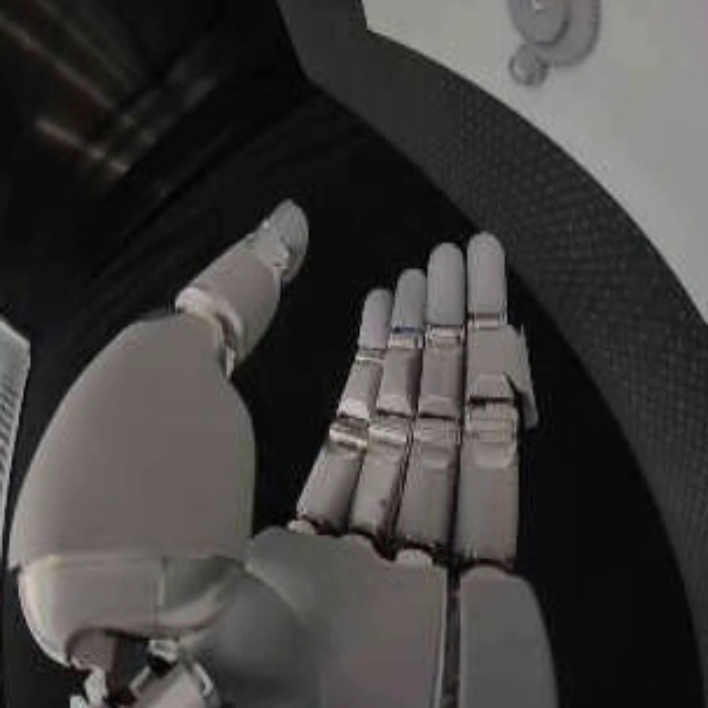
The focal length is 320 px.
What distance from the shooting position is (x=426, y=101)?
0.907ft

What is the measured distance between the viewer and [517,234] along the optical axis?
0.842ft

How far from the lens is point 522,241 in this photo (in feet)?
0.836

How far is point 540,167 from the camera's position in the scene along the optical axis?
194mm

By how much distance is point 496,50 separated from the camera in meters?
0.167

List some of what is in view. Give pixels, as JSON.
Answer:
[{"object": "board", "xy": [695, 94]}]

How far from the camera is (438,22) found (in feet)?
0.639

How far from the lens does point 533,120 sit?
176 millimetres

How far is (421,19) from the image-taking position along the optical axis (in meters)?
0.208

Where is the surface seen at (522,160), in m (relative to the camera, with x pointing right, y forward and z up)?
(0.128, 0.207, 0.110)
